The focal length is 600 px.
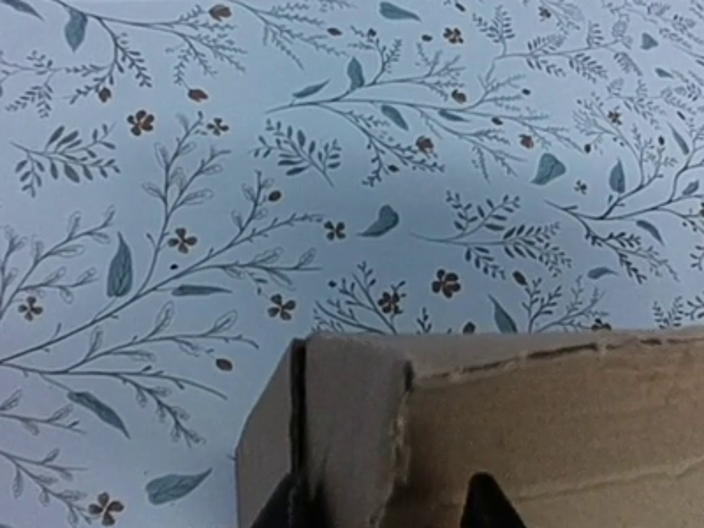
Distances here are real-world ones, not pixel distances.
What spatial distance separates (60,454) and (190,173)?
0.17 meters

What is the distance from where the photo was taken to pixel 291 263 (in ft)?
1.04

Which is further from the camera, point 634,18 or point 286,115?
point 634,18

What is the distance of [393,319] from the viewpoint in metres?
0.32

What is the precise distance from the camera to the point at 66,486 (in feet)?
0.80

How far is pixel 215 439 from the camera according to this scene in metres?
0.27

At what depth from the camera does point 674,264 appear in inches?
15.05

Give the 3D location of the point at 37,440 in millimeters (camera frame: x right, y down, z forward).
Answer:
(-146, 86, 249)

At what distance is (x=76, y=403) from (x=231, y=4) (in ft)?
0.91

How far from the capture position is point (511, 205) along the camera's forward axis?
1.207 ft

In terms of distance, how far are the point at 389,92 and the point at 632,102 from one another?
21.5 cm

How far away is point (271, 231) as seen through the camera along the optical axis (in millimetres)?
321

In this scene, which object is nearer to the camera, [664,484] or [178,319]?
[664,484]

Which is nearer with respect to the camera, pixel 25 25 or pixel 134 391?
pixel 134 391

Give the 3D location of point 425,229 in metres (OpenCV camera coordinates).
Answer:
(0.042, -0.020, 0.345)

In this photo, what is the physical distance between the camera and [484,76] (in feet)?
1.34

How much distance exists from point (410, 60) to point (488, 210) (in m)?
0.12
